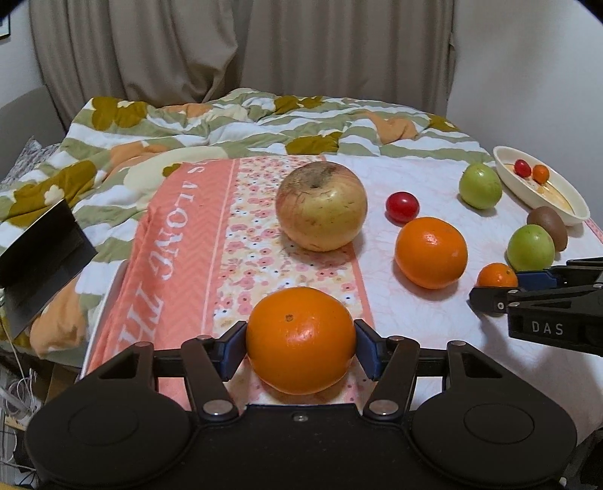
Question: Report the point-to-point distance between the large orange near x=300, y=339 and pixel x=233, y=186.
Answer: 22.5 cm.

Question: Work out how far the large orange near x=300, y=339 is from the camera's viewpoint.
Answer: 12.3 cm.

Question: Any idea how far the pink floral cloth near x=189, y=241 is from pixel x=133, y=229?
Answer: 41.4 cm.

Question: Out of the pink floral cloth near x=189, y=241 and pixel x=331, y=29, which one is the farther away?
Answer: Pixel x=331, y=29.

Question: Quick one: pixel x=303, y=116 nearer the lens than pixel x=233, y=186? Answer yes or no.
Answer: No.

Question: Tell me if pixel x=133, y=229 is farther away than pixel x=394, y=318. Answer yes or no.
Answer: Yes.

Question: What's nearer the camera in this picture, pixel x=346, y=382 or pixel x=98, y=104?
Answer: Pixel x=346, y=382.

